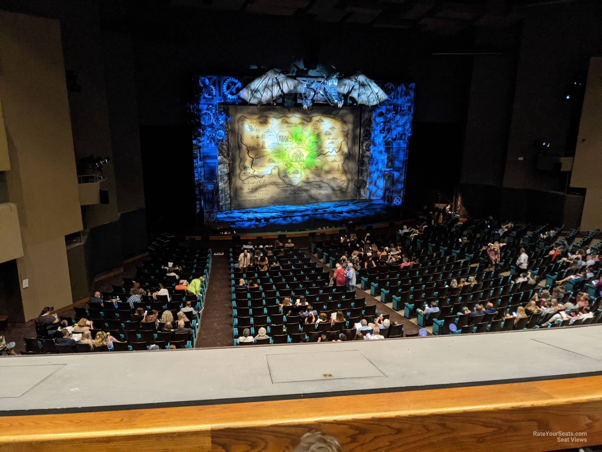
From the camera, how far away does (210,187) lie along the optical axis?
18234 millimetres

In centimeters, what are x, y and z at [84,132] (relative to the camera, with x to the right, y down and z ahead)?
(-700, -300, 1339)

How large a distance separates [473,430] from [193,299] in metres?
9.28

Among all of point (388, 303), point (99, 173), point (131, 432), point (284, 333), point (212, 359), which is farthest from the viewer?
point (99, 173)

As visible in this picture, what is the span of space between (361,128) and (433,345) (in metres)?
20.3

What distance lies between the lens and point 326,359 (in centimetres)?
159

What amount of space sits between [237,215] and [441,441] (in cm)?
1827

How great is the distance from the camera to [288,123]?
65.1ft

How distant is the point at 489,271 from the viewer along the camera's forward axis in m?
11.8

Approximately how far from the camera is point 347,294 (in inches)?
401

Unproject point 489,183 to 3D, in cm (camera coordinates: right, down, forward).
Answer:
(1010, -228, 2217)

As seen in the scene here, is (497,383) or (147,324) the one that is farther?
(147,324)

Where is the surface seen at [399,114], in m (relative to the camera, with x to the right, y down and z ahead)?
(4.93, -5.60, 20.75)

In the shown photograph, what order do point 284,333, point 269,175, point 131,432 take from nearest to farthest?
point 131,432, point 284,333, point 269,175

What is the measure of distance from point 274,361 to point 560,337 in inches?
51.3

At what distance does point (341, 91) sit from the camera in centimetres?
1909

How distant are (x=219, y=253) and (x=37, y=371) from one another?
1469cm

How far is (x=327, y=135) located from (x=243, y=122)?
431 cm

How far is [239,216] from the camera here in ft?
62.3

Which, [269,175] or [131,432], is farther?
[269,175]

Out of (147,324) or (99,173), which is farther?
(99,173)

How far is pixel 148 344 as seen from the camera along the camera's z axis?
7477 mm

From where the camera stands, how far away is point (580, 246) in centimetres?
1362
